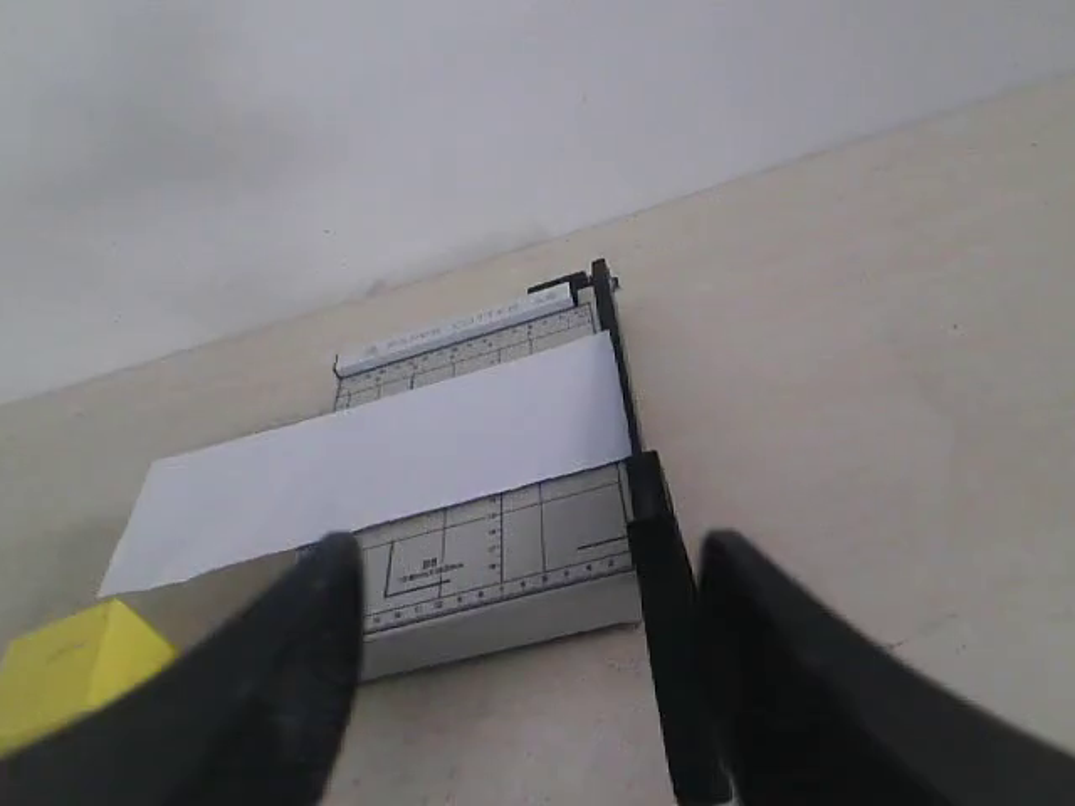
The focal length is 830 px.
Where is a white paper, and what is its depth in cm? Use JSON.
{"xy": [506, 427], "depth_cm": 44.3}
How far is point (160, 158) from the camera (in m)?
0.626
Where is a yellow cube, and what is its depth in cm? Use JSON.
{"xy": [69, 667], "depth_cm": 37.7}
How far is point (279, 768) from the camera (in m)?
0.082
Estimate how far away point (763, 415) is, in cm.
44.6
